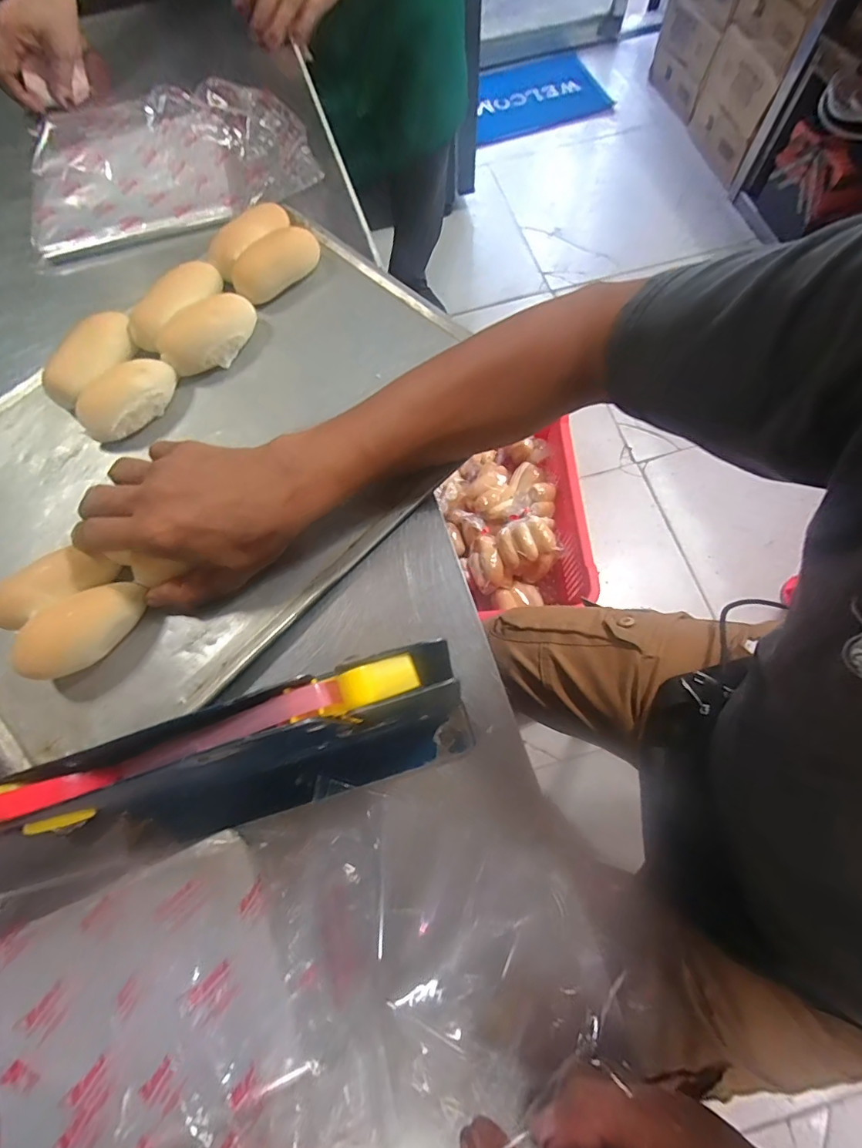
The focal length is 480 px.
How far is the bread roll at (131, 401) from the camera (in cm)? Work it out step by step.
Opposite edges: (84, 430), (172, 367)
Real size ≈ 8.6 cm
Size in pixels = √((172 − 84)² + (430 − 367)²) = 108 px
Depth = focal length × real size / size in pixels = 480 × 8.6 / 108 = 38.2 cm
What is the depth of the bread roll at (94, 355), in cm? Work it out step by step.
Opposite edges: (45, 392), (128, 318)
Real size ≈ 9.2 cm
Size in pixels = √((128 − 45)² + (392 − 318)²) = 111 px
Depth = focal length × real size / size in pixels = 480 × 9.2 / 111 = 39.8 cm
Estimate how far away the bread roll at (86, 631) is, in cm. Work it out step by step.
Opposite edges: (11, 665), (145, 598)
Real size ≈ 9.9 cm
Size in pixels = √((145 − 11)² + (665 − 598)²) = 150 px
Depth = focal length × real size / size in pixels = 480 × 9.9 / 150 = 31.7 cm
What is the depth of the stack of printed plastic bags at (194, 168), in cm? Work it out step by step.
Opposite edges: (32, 193), (307, 130)
Real size ≈ 28.3 cm
Size in pixels = √((307 − 32)² + (193 − 130)²) = 282 px
Depth = focal length × real size / size in pixels = 480 × 28.3 / 282 = 48.2 cm
